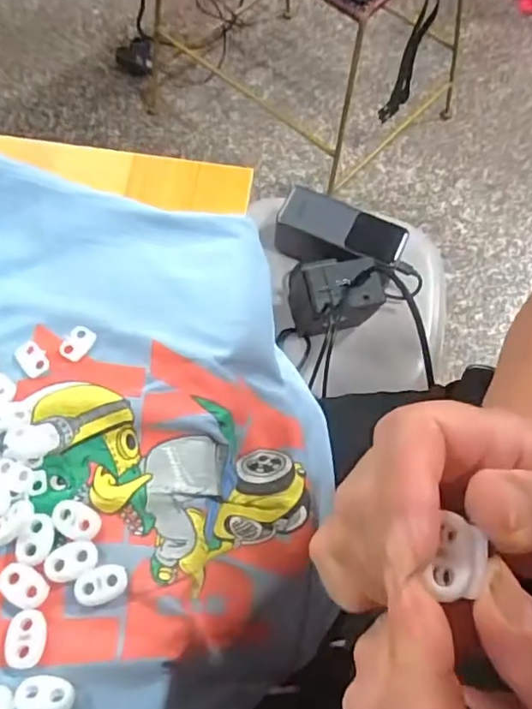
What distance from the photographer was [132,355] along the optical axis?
0.305 meters

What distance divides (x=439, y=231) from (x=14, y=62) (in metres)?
0.890

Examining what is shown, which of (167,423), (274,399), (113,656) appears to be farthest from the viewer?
(274,399)

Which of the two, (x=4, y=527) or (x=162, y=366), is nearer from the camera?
(x=4, y=527)

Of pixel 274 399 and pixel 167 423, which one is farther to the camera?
pixel 274 399

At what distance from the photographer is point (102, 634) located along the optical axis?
0.812 ft

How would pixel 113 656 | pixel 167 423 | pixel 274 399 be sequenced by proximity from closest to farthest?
pixel 113 656 → pixel 167 423 → pixel 274 399

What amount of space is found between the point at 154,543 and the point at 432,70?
1.231 m

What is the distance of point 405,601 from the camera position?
0.449ft

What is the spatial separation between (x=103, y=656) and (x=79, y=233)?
0.217m

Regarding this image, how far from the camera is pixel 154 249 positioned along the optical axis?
13.08 inches

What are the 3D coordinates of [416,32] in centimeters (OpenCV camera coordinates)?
(22.9, -48.0, 87.5)

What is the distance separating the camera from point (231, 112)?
3.642ft

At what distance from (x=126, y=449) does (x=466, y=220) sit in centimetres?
90.5

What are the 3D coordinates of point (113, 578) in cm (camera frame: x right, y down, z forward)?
(-6.6, 9.9, 25.4)

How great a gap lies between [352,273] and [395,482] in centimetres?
39.6

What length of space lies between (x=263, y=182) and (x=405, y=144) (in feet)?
0.936

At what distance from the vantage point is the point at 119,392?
295mm

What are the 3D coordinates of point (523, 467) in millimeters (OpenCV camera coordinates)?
(77, 34, 167)

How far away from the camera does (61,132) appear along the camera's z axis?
111.5 centimetres

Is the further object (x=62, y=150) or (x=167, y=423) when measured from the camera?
(x=62, y=150)

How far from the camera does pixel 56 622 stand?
24.9 cm

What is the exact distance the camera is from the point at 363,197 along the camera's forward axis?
3.418ft
